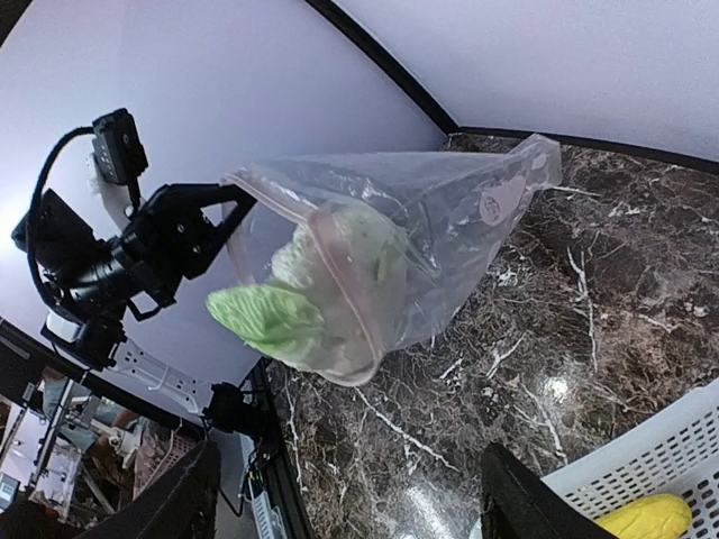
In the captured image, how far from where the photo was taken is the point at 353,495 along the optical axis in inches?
18.60

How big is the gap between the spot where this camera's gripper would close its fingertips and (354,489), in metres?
0.46

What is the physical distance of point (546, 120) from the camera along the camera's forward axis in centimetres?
56.1

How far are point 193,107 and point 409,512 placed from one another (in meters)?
0.79

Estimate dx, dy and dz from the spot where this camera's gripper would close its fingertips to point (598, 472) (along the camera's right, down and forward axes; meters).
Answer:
(0.168, 0.085, 0.104)

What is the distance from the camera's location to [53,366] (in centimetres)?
73.6

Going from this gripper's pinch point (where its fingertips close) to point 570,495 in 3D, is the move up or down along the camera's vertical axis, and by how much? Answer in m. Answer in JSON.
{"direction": "down", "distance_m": 0.110}

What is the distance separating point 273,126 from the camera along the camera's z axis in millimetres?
754

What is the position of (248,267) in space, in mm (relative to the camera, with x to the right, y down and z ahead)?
(-82, -2, 309)

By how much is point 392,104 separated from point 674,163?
614 mm

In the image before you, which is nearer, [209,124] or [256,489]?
[256,489]

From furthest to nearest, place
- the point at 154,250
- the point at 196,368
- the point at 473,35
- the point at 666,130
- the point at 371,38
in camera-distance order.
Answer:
the point at 196,368, the point at 371,38, the point at 473,35, the point at 666,130, the point at 154,250

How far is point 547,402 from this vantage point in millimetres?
352

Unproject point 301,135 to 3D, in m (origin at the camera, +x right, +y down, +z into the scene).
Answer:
(-0.101, -0.286, 0.779)

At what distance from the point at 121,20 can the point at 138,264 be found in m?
0.67

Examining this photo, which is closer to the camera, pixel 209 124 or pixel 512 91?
pixel 512 91

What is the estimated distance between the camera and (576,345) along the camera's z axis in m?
0.36

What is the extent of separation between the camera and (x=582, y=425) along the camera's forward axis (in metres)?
0.31

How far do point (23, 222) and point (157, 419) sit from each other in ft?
2.54

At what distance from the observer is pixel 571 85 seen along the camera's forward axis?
44.0 centimetres

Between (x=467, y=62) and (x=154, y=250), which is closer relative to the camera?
(x=154, y=250)

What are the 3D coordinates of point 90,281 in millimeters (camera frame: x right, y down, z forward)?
(-226, 10, 285)

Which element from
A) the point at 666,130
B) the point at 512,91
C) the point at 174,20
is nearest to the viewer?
the point at 666,130

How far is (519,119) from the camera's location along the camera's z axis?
2.055ft

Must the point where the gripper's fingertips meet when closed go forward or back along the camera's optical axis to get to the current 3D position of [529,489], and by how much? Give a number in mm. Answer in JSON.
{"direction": "back", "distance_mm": 27}

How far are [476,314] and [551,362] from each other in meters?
0.14

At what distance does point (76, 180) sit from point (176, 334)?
16.27 inches
